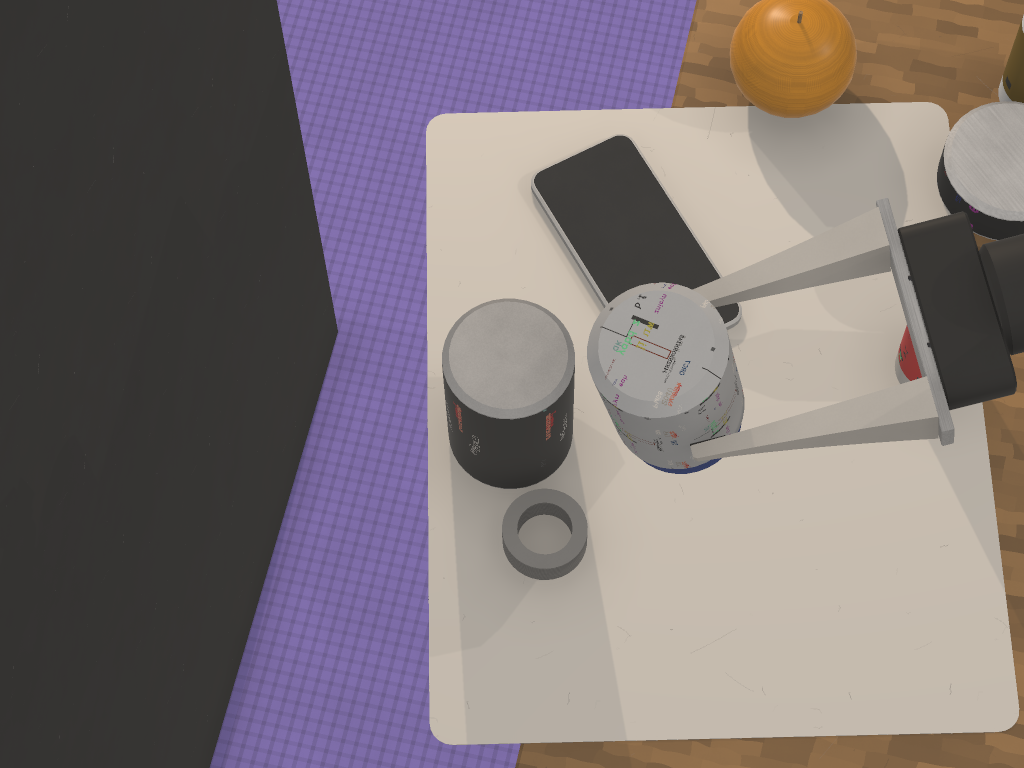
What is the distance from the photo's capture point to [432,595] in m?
1.295

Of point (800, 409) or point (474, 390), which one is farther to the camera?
point (800, 409)

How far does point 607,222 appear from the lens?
1.388m

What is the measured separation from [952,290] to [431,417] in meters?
0.404

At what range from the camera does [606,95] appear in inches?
93.77

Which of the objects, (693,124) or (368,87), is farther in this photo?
(368,87)

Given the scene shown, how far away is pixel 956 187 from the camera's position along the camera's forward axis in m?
1.369

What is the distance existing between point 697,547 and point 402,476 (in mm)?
919

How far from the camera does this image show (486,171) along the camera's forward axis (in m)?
1.414

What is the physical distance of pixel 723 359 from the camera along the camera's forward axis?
3.289ft

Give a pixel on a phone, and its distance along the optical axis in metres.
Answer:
(623, 223), 1.388 metres

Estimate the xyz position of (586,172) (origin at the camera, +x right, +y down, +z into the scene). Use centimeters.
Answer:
(4.7, -13.3, 140.4)

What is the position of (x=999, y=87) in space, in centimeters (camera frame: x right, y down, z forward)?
(31.2, -19.0, 143.3)

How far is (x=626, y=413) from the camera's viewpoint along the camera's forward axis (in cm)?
100.7

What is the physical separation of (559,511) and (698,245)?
0.648ft

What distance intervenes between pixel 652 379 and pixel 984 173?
1.477ft

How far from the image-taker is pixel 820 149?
1418 mm
